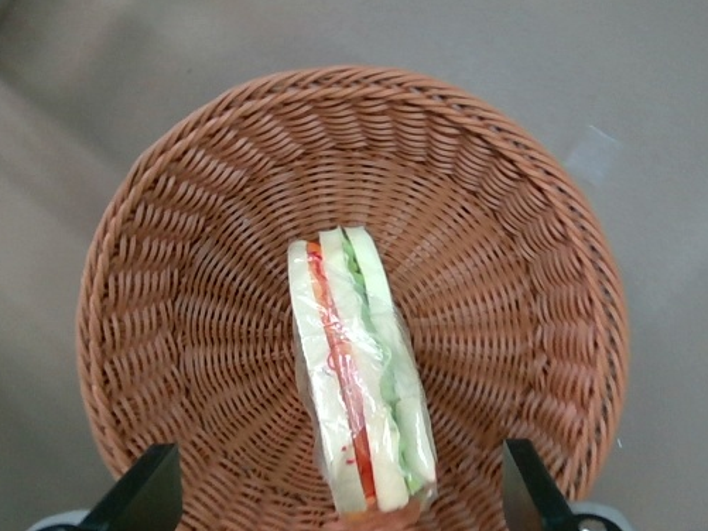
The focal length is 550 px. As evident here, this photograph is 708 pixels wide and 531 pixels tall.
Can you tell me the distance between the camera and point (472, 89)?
32.7 cm

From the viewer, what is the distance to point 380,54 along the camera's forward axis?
332mm

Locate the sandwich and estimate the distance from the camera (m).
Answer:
(354,374), 0.250 m

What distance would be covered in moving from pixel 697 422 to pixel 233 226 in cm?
30.6

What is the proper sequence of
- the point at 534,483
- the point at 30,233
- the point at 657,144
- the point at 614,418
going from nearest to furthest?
1. the point at 534,483
2. the point at 614,418
3. the point at 657,144
4. the point at 30,233

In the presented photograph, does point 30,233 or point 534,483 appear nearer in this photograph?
point 534,483

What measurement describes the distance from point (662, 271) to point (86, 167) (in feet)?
1.203

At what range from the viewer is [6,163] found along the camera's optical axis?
365 mm

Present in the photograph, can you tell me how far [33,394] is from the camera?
0.375 metres

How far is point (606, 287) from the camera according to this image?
0.888 feet

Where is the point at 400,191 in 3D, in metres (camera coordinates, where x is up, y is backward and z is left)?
(0.044, -0.322, -0.028)

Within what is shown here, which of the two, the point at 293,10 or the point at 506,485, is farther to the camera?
the point at 293,10

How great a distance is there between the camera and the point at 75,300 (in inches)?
14.42

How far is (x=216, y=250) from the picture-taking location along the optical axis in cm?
33.8

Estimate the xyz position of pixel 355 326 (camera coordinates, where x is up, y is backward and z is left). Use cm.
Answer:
(-3.0, -26.7, -0.1)

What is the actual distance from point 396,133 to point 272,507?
23.6cm

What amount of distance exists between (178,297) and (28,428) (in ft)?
0.471

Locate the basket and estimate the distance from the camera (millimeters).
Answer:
[207,211], 333 millimeters

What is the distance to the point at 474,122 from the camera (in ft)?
0.883
